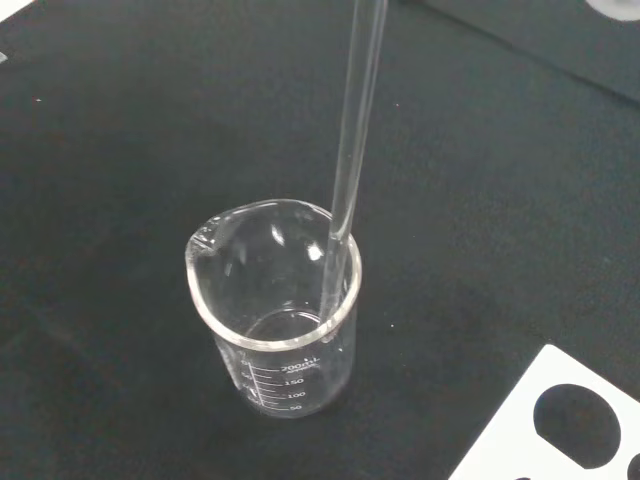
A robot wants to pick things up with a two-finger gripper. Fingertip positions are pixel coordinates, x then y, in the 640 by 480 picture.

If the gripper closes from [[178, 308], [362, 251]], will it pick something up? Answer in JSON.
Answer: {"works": true}

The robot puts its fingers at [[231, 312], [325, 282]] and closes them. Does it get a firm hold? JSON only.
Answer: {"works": false, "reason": "too_narrow"}

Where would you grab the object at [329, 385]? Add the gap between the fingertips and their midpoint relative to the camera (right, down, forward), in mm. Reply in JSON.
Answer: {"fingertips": [[175, 321], [382, 285]], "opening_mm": 90, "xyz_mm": [-18, 27, 263]}

